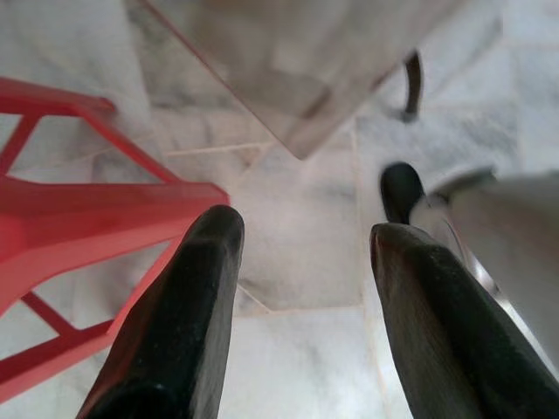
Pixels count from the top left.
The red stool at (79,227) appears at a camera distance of 33.3 cm.
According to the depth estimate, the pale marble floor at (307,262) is 65.3 cm from the camera.
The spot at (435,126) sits 61.0 cm from the camera.
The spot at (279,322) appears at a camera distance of 67.0 cm.
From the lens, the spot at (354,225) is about 63.6 cm away.
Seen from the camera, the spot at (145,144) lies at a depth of 67.8 cm.
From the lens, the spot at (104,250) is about 38.1 cm away.
